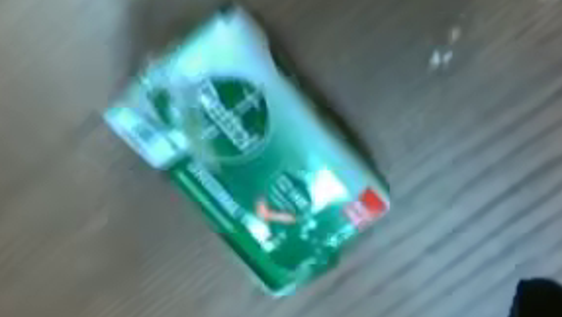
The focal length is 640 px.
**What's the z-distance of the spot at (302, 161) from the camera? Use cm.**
20.8 cm.

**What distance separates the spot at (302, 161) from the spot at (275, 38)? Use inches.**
1.7 in.

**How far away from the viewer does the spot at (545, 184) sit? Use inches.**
9.8 in.

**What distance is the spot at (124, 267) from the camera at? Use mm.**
249 mm.

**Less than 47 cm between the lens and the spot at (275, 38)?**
Yes.

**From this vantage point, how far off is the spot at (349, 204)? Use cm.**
21.7 cm.

